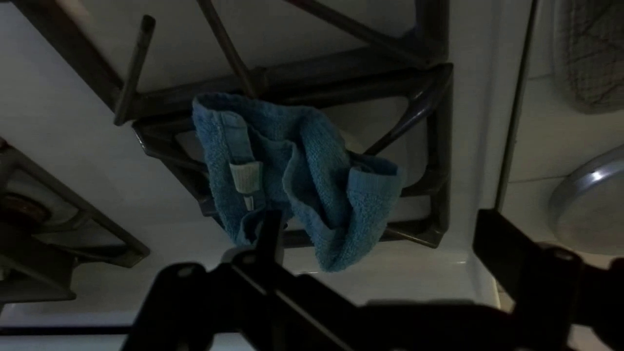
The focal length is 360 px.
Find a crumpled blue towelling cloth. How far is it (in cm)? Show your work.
Location: (321, 185)
Edge pixels: (204, 155), (390, 210)
Apparent size = √((390 − 204)² + (210 − 155)²) = 194 px
True size ≈ 13.9 cm
Distance from the camera = focal length × true size / apparent size = 360 × 13.9 / 194 = 25.8 cm
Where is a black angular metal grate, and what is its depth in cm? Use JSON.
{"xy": [360, 86], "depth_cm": 25.6}
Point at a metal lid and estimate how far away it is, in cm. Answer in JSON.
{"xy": [592, 210], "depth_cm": 33.7}
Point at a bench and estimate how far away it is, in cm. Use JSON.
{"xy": [541, 141], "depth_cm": 28.9}
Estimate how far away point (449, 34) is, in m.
0.236
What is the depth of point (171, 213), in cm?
44.4
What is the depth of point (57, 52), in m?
0.269
